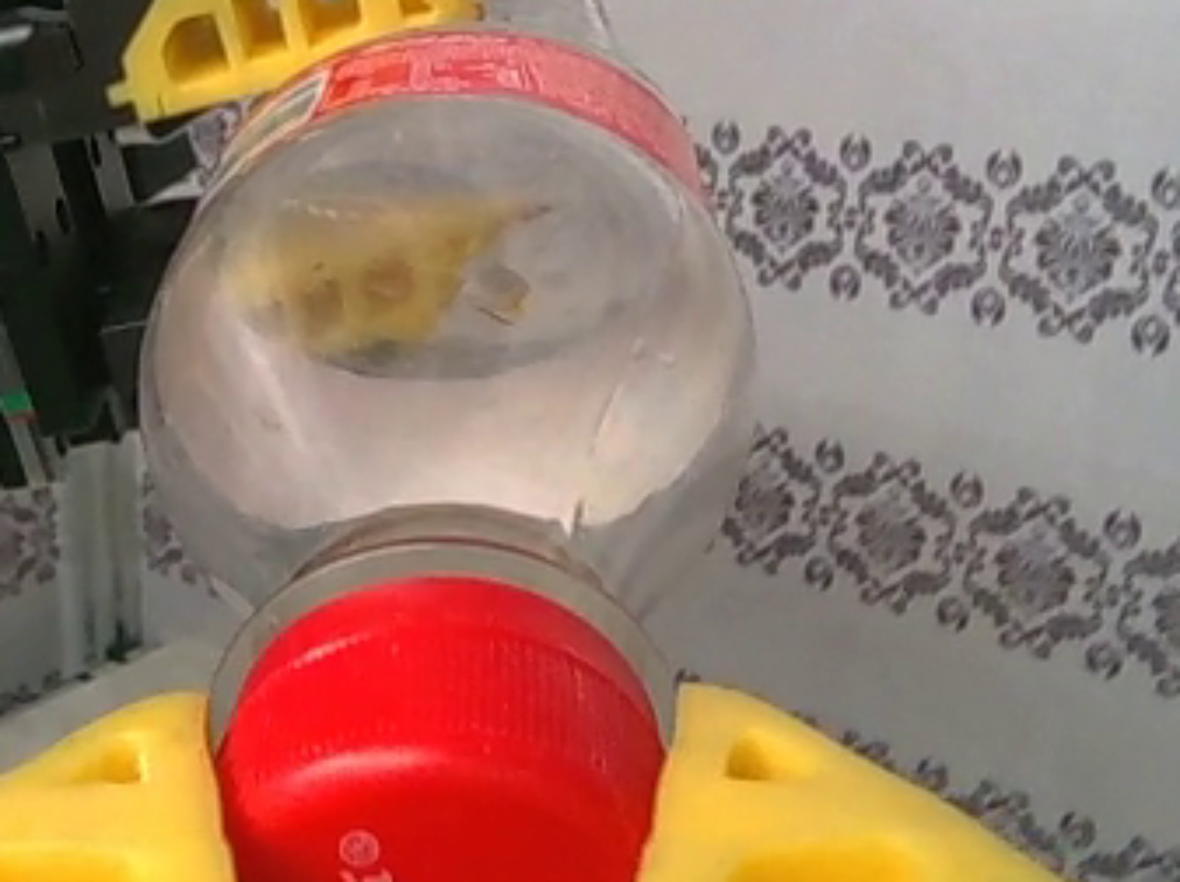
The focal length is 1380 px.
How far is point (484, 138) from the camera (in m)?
0.139
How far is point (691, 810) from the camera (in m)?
0.080
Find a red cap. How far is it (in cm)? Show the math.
Location: (439, 761)
Edge pixels: (229, 836), (646, 836)
Apparent size = 646 - 229 = 417 px
True size ~ 2.5 cm
Depth = focal length * true size / apparent size = 1380 * 2.5 / 417 = 8.3 cm
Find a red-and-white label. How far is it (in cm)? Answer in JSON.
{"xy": [414, 64], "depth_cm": 15.1}
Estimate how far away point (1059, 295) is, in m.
0.532
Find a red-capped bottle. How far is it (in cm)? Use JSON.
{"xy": [446, 376], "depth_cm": 12.5}
